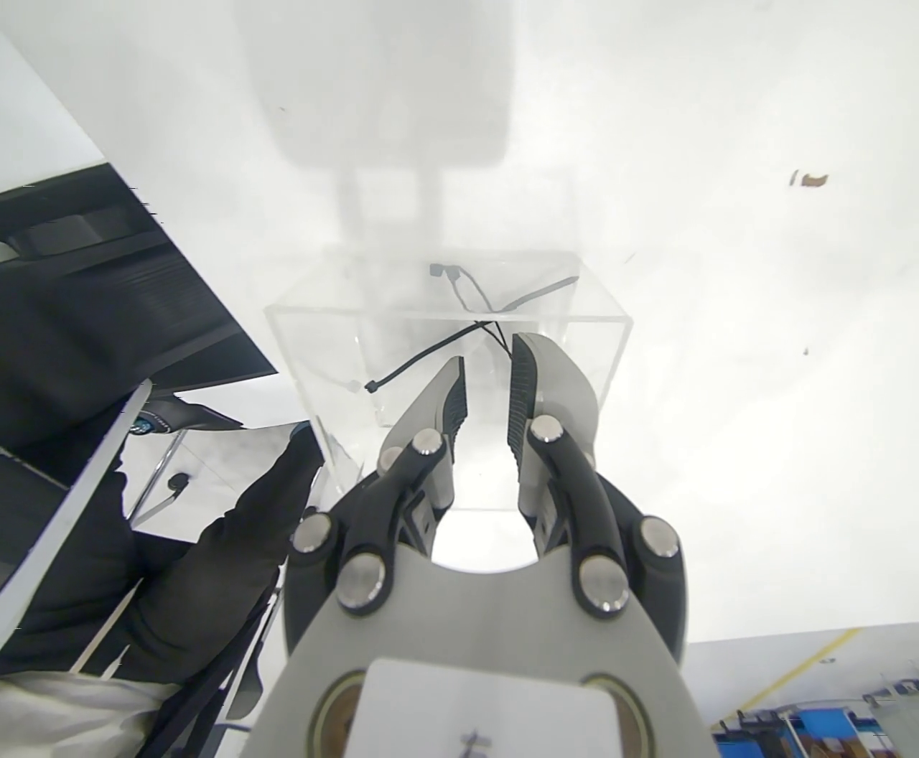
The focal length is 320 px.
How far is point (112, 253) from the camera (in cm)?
39.1
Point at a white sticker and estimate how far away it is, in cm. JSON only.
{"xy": [413, 709], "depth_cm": 4.5}
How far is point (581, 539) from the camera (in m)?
0.062
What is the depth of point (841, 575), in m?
0.276
